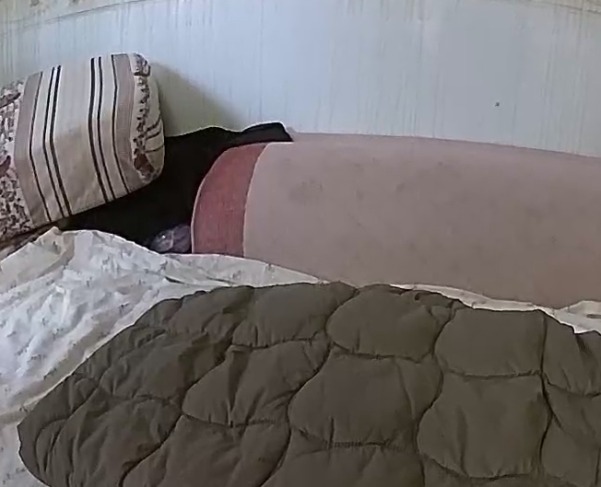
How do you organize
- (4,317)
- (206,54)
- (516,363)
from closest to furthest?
(516,363), (4,317), (206,54)

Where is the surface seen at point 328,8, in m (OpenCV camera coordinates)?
(0.037, -0.465, 1.044)

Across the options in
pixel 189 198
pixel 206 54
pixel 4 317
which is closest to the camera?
pixel 4 317

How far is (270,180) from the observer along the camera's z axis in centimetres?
89.7

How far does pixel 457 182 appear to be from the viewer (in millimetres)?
854

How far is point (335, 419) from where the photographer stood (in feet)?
1.302

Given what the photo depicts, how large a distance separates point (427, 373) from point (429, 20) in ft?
2.638

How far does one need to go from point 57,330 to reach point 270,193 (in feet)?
1.228

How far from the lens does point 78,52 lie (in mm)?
1143

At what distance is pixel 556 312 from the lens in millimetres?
769

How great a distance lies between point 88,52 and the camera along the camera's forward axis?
113.9 cm

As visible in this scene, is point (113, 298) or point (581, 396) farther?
point (113, 298)

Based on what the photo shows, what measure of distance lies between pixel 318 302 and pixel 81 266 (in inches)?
20.88

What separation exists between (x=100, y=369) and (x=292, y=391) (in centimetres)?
19.4

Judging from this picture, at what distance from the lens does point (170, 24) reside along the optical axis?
109.9cm

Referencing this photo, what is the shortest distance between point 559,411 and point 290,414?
8.26 inches

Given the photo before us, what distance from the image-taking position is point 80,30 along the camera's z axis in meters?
1.128

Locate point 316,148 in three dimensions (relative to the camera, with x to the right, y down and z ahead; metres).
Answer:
(0.023, -0.161, 0.952)

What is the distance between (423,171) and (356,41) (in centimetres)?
34.5

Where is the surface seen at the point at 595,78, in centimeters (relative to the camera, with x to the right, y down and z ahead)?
(55.0, -36.0, 98.1)

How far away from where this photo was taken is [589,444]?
366mm

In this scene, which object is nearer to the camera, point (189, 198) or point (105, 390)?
point (105, 390)

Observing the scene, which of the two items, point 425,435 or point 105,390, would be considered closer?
point 425,435
